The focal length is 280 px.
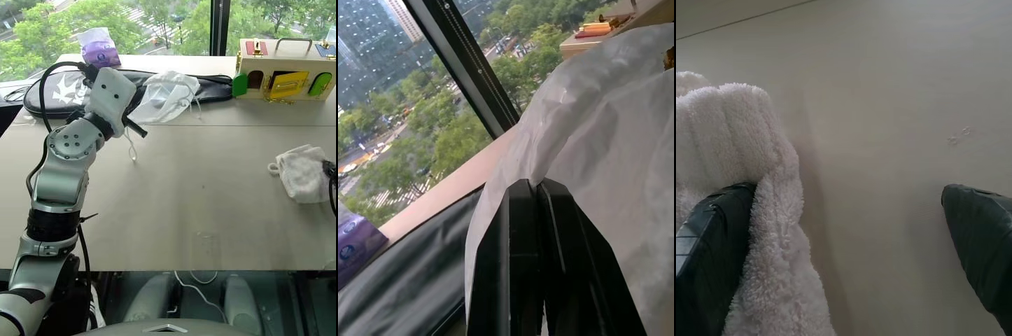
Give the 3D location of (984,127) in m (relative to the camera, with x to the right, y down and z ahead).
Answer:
(0.057, -0.017, 0.118)

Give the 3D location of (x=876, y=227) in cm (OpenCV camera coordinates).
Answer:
(1.2, 2.2, 10.3)

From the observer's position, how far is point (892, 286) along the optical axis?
9.2 cm

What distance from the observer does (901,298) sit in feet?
0.296

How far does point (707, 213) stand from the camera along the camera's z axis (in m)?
0.067

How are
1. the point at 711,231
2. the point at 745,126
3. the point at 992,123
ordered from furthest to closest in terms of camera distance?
the point at 992,123, the point at 745,126, the point at 711,231

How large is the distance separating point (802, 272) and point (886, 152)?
0.062 meters

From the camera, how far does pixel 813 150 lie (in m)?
0.123

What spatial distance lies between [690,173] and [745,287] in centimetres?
4.7

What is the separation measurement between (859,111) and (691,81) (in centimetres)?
7.4

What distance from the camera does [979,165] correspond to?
11.0 centimetres

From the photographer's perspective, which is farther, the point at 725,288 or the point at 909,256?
the point at 909,256

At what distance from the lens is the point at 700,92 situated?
90 millimetres

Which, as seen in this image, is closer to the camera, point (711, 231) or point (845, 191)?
point (711, 231)

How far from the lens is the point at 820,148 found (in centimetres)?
12.2

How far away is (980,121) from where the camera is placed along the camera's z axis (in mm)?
120

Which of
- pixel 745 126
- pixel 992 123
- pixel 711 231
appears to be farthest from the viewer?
pixel 992 123

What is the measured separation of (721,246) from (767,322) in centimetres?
2.2

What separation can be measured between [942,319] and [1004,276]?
1.06 inches

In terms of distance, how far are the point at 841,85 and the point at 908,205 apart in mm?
69

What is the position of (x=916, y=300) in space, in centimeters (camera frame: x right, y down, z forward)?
(2.3, 4.2, 8.9)

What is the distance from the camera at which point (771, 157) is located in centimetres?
9.1

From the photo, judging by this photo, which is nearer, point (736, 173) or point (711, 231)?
point (711, 231)
